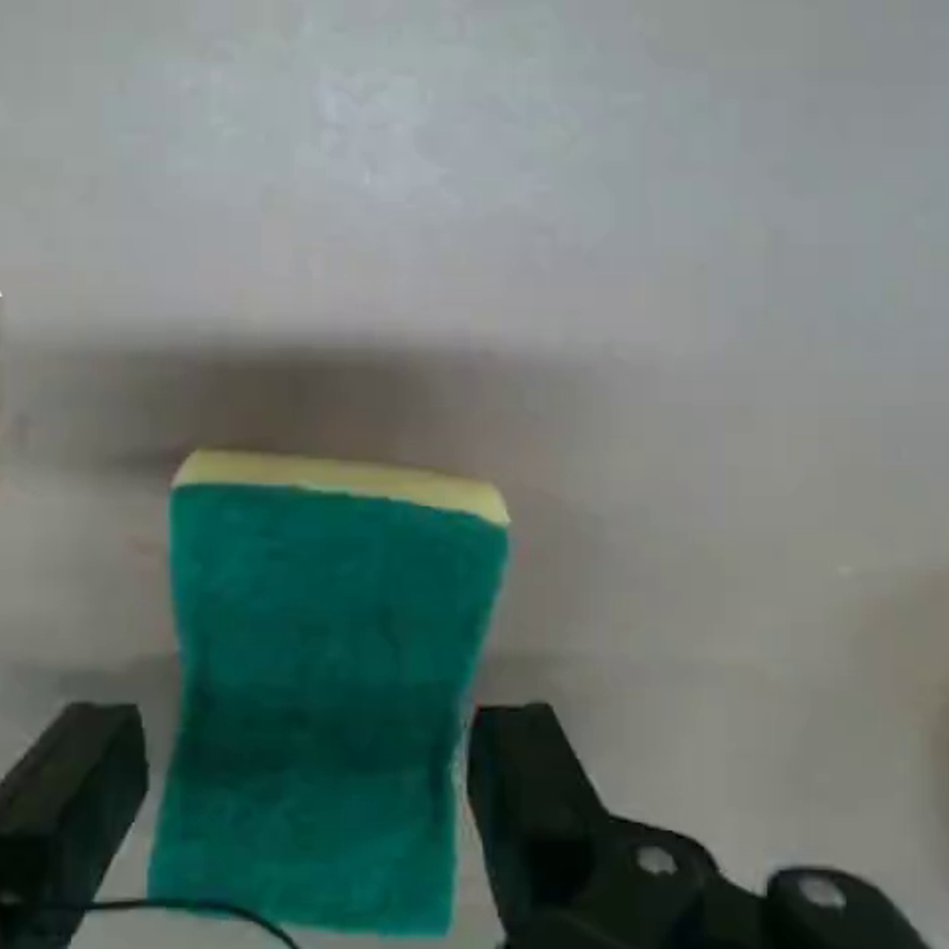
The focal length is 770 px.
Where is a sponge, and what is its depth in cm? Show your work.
Location: (337, 584)
Edges: (184, 680), (462, 708)
Span in pixels = √((462 - 184)² + (708 - 680)²) = 279 px
Physical span ≈ 5.8 cm
Depth = focal length × physical span / span in pixels = 770 × 5.8 / 279 = 16.0 cm
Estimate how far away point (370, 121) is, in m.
0.156
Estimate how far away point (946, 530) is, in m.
0.184
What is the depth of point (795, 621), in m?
0.189
